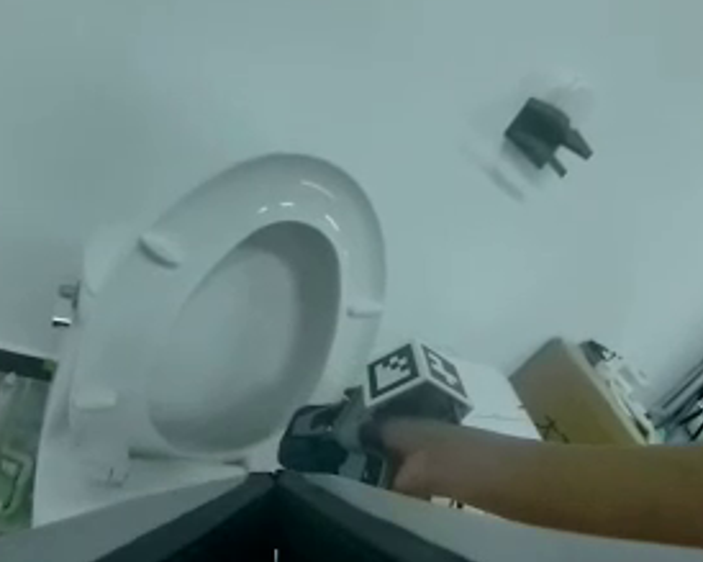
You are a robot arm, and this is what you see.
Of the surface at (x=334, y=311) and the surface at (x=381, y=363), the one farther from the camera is the surface at (x=334, y=311).
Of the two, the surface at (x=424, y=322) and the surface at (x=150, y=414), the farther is the surface at (x=424, y=322).
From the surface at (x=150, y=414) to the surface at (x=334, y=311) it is 26.7 cm.
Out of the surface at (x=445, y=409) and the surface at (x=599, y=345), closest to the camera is the surface at (x=445, y=409).
